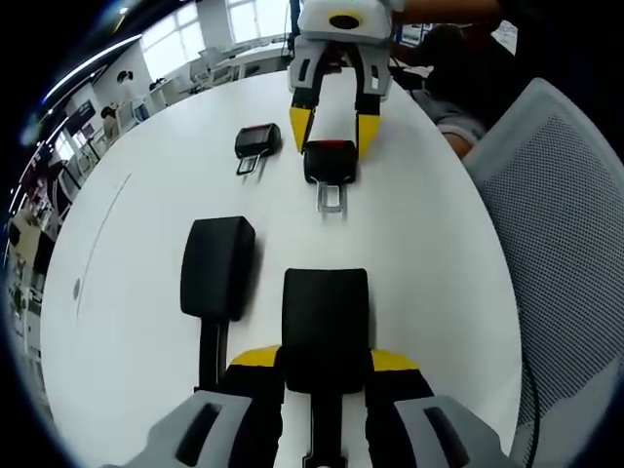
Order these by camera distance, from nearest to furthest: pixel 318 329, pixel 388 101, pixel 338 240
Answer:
pixel 318 329 < pixel 338 240 < pixel 388 101

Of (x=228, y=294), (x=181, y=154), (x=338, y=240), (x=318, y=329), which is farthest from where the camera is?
(x=181, y=154)

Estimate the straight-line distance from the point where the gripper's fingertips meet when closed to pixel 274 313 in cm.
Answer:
4.7

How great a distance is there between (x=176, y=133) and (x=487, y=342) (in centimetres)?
57.4

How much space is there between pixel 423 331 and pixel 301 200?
151mm

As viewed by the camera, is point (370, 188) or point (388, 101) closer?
point (370, 188)

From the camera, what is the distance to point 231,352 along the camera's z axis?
0.127 metres

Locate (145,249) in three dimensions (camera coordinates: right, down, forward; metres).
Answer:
(-0.201, -0.001, 0.172)

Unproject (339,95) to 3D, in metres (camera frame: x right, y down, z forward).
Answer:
(0.034, -0.294, 0.311)

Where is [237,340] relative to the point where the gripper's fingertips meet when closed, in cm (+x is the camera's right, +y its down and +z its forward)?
(-6.5, 0.8, 1.6)

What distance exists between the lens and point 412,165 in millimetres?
206

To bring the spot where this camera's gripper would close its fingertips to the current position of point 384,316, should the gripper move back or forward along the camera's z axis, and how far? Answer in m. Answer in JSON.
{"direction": "forward", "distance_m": 0.021}

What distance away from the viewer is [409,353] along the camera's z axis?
122 mm

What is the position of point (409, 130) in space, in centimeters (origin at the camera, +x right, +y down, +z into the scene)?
(12.8, -17.4, 24.4)

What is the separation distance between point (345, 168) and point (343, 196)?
27mm

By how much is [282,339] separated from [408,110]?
38.3 centimetres

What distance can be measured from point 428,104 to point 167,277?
106.8 centimetres

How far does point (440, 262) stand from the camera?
5.97 inches

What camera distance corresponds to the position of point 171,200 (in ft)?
0.663

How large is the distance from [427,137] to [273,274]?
271 millimetres

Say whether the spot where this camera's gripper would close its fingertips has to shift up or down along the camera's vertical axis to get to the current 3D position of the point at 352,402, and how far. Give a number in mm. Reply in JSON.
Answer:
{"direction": "down", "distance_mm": 43}

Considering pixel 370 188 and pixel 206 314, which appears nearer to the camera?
pixel 206 314

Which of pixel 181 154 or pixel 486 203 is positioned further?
pixel 181 154

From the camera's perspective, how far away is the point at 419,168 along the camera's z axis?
0.203 metres

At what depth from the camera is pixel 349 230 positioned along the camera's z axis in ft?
0.553

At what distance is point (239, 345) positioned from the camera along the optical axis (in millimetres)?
130

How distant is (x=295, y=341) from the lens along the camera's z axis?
0.330 feet
